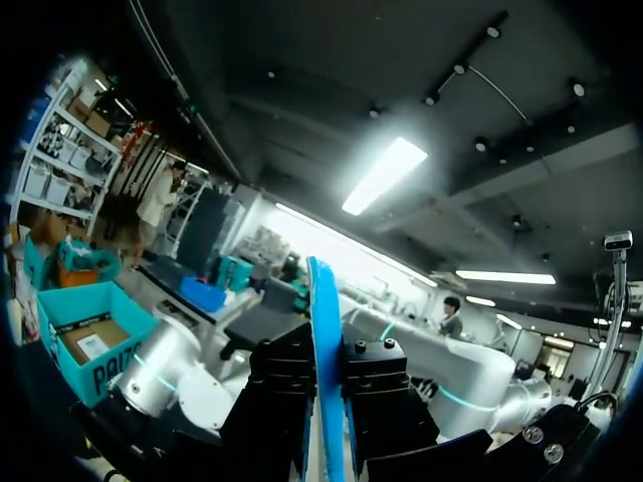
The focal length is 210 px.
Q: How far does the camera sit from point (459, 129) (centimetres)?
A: I'd estimate 153.5 cm.
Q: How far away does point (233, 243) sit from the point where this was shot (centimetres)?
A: I'd say 459.6 cm.
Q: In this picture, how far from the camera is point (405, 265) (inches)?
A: It's about 188.0 in away.
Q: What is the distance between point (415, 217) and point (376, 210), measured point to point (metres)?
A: They're about 0.884 m apart.
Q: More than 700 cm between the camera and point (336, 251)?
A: No
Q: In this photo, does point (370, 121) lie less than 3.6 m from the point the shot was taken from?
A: Yes
